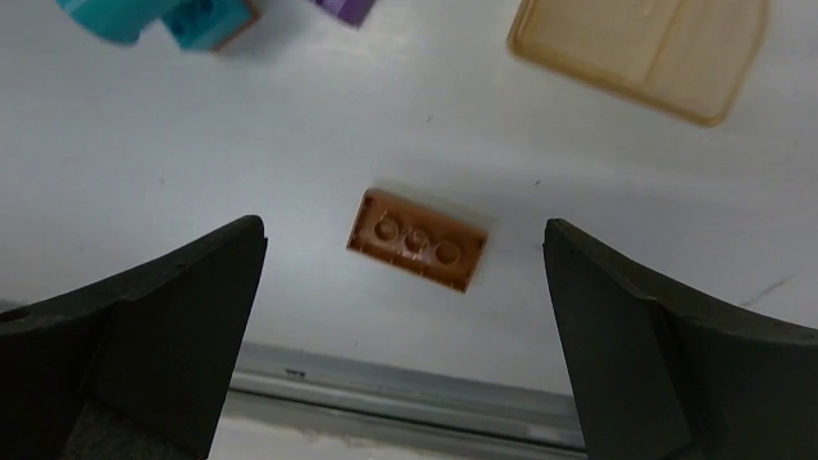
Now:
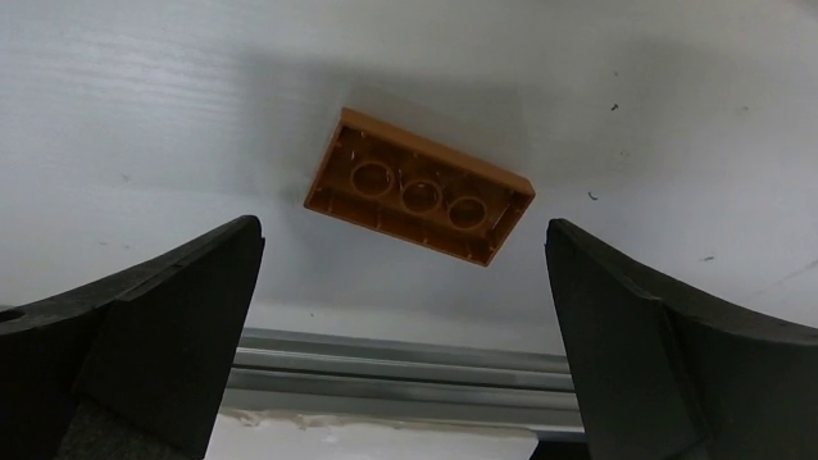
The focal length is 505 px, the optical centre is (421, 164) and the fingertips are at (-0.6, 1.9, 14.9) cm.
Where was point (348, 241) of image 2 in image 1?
[373, 277]
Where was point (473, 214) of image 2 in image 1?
[451, 254]
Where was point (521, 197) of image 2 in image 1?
[481, 241]
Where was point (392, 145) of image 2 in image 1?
[398, 208]
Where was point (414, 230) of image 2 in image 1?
[414, 265]
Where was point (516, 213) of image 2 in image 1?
[478, 252]
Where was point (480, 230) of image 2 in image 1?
[456, 265]
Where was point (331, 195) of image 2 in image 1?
[361, 241]
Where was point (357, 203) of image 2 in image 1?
[377, 246]
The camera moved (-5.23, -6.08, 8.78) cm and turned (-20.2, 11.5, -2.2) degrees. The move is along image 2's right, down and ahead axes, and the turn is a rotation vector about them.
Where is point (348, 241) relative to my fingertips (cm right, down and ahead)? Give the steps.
Match in image 1: (373, 277)
Lens distortion: small
Corrected for the turn = (373, 277) rotated by (20.2, -11.5, 2.2) degrees = (267, 93)
Shift in y = 93 - 241 = -148 px
Pixels from centre = 93 - 164 = -71 px
Depth = (focal length * move down - pixels from centre * move ahead) / shift = (505 * (-6.08) - (-71) * 8.78) / (-148) = (-3070.4 - (-623.38)) / (-148) = -2447.02 / (-148) = 16.5 cm
Right of the camera = (x - centre x) * depth / focal length = (348 - 421) * 16.5 / 505 = -2.4 cm
Down from the camera = (y - centre y) * depth / focal length = (241 - 164) * 16.5 / 505 = 2.5 cm
Offset = (right, down, depth) - fingertips = (-2.4, 2.5, 16.5) - (-0.6, 1.9, 14.9) = (-1.8, 0.6, 1.6) cm
Between the fingers? maybe
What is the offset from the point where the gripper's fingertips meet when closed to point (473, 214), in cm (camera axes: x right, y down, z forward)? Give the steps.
Match in image 1: (451, 254)
Lens distortion: small
Corrected for the turn = (451, 254) rotated by (20.2, -11.5, 2.2) degrees = (348, 73)
Shift in y = 73 - 214 = -141 px
Pixels from centre = 73 - 164 = -91 px
Depth = (focal length * move down - pixels from centre * move ahead) / shift = (505 * (-6.08) - (-91) * 8.78) / (-141) = (-3070.4 - (-798.98)) / (-141) = -2271.42 / (-141) = 16.1 cm
Right of the camera = (x - centre x) * depth / focal length = (473 - 421) * 16.1 / 505 = 1.7 cm
Down from the camera = (y - centre y) * depth / focal length = (214 - 164) * 16.1 / 505 = 1.6 cm
Offset = (right, down, depth) - fingertips = (1.7, 1.6, 16.1) - (-0.6, 1.9, 14.9) = (2.3, -0.3, 1.2) cm
Between the fingers? maybe
